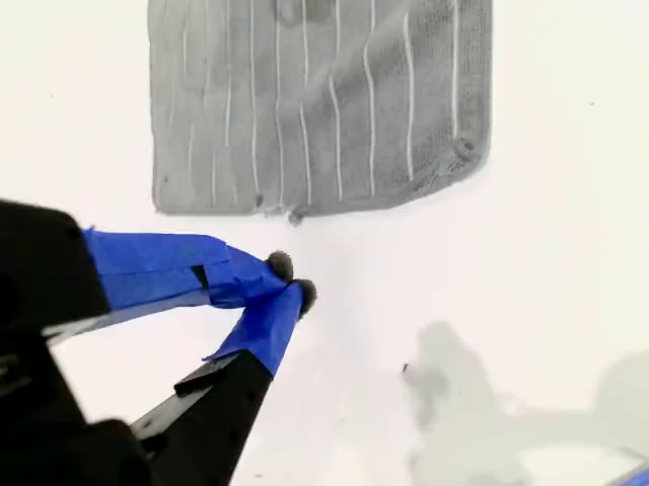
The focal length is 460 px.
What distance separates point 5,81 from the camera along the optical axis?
512 millimetres

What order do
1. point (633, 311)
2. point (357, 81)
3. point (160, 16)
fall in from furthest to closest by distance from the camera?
point (160, 16) > point (357, 81) > point (633, 311)

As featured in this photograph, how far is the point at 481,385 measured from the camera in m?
0.235

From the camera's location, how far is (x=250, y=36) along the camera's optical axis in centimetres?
31.5

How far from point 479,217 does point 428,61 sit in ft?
0.278

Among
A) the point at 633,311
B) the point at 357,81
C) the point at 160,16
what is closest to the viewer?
the point at 633,311

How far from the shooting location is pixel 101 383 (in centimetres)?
42.3

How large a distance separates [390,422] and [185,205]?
22.5cm

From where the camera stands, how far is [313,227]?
0.949 ft

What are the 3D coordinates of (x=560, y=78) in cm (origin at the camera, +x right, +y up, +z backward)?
(10.3, 7.3, -20.5)

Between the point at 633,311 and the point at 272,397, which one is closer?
the point at 633,311

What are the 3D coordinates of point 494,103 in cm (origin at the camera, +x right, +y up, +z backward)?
(8.0, 6.7, -22.3)

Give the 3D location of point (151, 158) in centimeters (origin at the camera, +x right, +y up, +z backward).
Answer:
(-15.1, 7.2, -39.2)

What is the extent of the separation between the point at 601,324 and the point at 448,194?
0.299 ft

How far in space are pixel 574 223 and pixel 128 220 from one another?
35.4cm

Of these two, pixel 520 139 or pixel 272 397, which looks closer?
pixel 520 139

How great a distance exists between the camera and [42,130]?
49.1 cm

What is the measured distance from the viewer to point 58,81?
18.68 inches

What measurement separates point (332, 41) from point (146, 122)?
0.203m

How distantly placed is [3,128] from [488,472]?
0.595 metres

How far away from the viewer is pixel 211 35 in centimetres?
34.1

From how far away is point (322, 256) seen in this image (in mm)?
287
